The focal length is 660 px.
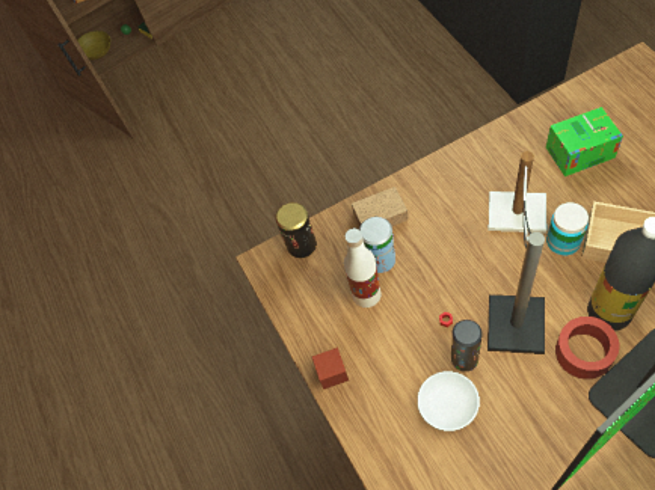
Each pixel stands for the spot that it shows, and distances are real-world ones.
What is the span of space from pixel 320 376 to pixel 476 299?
0.35 meters

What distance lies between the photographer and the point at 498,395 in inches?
48.03

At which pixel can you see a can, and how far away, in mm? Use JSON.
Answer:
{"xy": [379, 241], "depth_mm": 1294}

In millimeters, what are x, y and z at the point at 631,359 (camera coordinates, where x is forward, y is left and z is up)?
(1205, -574, -216)

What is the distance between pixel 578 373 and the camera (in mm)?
1194

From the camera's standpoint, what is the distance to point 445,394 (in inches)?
48.56

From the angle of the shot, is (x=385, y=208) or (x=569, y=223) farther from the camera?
(x=385, y=208)

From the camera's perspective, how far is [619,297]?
44.87 inches

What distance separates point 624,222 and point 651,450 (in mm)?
483

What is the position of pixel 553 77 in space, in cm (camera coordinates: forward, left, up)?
(233.5, -79.8, 58.9)

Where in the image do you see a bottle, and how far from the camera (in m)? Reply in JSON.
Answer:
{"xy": [630, 275], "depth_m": 1.071}

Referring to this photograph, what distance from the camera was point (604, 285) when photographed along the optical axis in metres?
1.16

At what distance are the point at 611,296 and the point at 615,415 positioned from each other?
454 millimetres

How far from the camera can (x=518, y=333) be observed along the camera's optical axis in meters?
1.26

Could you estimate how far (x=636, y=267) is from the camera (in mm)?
1054

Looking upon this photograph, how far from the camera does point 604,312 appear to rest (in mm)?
1208

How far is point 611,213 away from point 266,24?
1.82m

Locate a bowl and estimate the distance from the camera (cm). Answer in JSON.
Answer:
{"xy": [448, 401], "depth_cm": 122.5}
